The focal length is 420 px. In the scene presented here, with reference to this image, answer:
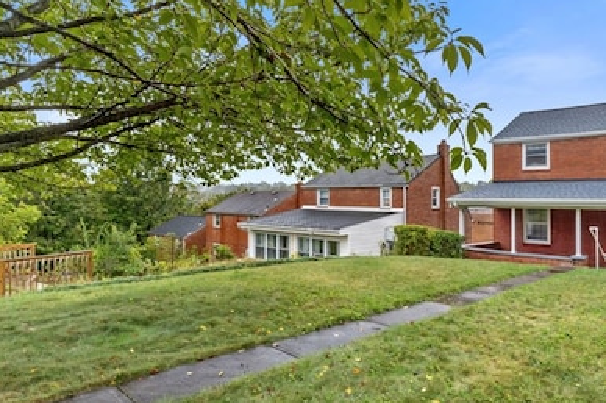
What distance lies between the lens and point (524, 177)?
16871 millimetres

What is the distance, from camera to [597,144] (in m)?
14.8

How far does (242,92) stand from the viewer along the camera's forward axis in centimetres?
369

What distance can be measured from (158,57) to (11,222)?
1785cm

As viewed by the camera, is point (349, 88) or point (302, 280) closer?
point (349, 88)

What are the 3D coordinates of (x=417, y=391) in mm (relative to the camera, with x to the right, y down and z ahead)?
(1041, 1685, 3678)

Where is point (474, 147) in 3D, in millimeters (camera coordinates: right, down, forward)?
(721, -226, 1671)

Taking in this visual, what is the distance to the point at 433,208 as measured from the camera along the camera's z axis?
2530 centimetres

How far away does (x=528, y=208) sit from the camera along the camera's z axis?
15608mm

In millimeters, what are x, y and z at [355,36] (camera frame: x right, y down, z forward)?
(253, -766, 1924)

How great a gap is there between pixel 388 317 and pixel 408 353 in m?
1.78

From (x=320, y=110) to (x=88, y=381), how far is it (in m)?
3.52

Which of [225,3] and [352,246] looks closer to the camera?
[225,3]

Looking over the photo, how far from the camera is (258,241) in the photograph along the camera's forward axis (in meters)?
27.8

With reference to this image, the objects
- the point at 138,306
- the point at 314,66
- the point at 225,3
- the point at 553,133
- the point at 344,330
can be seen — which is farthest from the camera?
the point at 553,133

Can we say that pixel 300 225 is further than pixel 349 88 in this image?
Yes

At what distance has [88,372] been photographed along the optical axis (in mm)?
4674

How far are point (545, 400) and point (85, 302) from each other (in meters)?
7.35

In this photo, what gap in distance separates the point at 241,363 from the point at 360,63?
13.1 ft

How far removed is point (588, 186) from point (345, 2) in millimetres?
16249

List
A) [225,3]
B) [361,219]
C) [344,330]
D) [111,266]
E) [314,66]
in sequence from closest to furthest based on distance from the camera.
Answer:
[225,3] < [314,66] < [344,330] < [111,266] < [361,219]

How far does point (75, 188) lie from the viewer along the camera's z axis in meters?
8.62

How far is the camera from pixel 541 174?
53.5ft
